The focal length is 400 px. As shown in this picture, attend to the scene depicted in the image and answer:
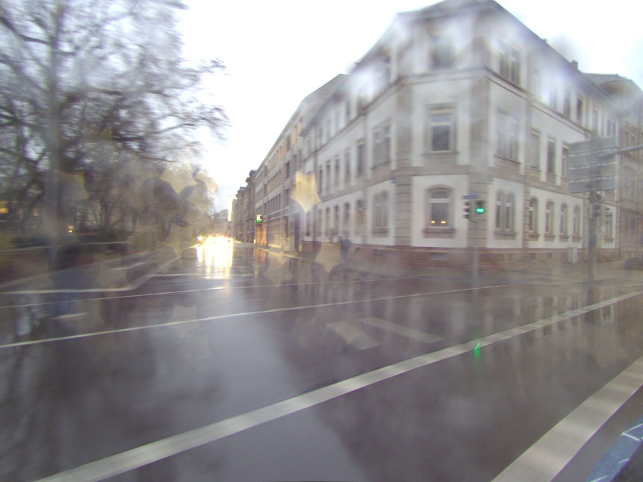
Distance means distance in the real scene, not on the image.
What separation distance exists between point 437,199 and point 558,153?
1096cm

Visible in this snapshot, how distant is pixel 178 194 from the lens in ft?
180

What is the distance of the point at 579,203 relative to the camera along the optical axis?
90.0 feet

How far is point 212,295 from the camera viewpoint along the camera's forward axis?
31.4 ft

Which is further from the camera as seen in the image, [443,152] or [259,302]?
[443,152]

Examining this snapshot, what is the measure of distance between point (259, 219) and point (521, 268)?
199ft

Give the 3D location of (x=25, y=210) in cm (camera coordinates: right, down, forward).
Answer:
(-3086, -306, 4102)

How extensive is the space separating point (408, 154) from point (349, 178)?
28.7 feet

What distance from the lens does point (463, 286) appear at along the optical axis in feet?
62.6

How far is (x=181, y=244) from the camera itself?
155 feet

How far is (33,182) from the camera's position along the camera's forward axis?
21616mm

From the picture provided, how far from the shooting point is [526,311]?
71.6ft

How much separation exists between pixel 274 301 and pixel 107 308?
3.37 meters

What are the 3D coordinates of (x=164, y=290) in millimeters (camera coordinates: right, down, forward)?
(-4120, 1240, 10430)

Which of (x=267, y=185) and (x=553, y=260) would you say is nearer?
(x=553, y=260)

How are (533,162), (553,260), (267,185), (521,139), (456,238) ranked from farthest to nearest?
1. (267,185)
2. (553,260)
3. (533,162)
4. (521,139)
5. (456,238)

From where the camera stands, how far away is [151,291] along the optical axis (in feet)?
33.4

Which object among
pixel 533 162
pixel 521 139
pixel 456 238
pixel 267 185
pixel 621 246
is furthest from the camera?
pixel 267 185

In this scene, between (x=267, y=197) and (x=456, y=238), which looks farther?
(x=267, y=197)

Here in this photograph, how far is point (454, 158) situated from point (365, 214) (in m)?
6.99

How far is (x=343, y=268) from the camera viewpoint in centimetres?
2142

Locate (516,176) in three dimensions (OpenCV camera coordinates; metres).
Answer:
(10.13, -3.26, 20.89)

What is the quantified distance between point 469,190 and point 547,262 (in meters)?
8.87
